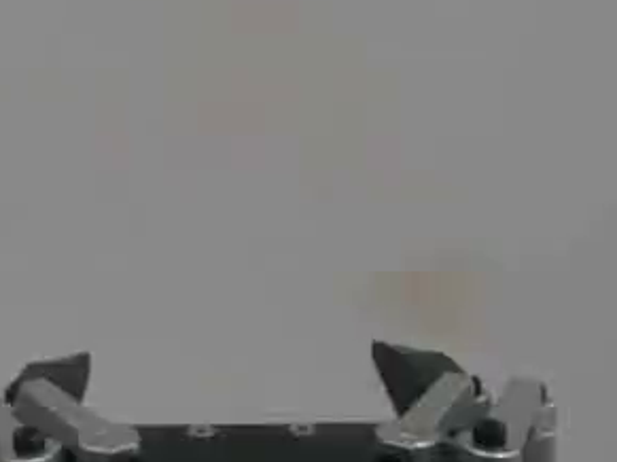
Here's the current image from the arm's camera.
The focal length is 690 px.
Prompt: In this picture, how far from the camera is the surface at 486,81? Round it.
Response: About 62 cm from the camera.

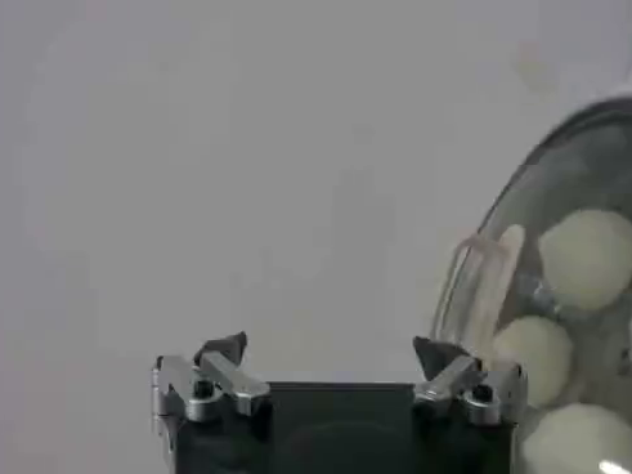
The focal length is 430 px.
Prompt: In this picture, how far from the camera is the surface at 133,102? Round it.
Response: About 63 cm from the camera.

